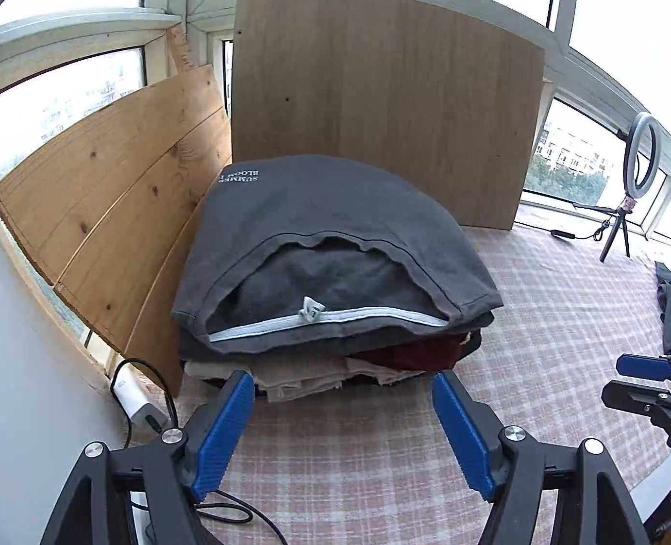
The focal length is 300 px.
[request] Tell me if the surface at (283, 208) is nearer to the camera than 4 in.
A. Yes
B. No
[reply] B
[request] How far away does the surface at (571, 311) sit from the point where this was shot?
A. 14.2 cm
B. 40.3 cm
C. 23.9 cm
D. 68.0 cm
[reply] B
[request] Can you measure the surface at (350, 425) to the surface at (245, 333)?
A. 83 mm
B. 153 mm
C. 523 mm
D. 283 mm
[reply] B
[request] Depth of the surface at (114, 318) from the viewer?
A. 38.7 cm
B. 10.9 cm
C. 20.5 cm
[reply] C
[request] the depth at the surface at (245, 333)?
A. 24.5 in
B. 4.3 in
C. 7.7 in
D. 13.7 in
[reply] C
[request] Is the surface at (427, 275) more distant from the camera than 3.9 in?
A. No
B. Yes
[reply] B
